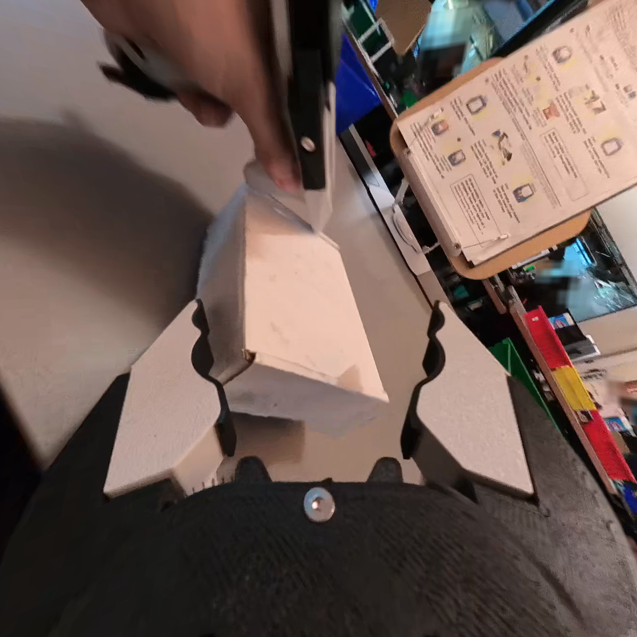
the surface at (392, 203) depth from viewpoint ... 676 mm.
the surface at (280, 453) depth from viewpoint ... 189 mm.
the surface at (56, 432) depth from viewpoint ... 116 mm.
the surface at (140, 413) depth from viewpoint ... 70 mm.
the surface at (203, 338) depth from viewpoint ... 102 mm.
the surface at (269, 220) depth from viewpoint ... 186 mm.
